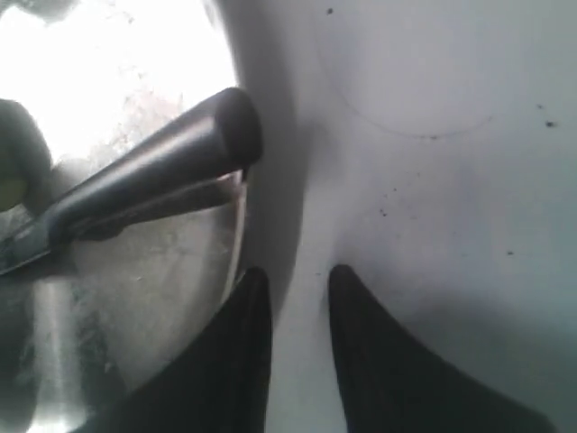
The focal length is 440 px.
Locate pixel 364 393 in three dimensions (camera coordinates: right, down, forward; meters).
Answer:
(0.012, 0.030, 0.068)

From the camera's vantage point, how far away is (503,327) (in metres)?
0.115

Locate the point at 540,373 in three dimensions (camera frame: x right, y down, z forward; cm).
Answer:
(6.2, 4.3, 11.0)

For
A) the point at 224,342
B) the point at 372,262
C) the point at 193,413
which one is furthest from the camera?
the point at 372,262

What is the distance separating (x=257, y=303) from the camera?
99mm

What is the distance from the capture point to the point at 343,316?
9.2 cm

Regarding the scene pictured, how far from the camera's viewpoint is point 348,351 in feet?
0.284

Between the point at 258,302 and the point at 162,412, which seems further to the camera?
the point at 258,302

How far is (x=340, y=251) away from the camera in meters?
0.141

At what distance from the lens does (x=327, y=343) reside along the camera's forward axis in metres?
0.140

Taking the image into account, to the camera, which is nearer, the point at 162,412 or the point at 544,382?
the point at 162,412

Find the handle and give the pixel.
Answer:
(163, 166)

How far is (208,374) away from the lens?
0.239ft

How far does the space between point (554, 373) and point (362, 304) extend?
0.177 feet

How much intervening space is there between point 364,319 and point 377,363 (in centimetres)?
1.5

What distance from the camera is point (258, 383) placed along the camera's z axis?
9.7 centimetres

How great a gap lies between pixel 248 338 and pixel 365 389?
2.7 cm
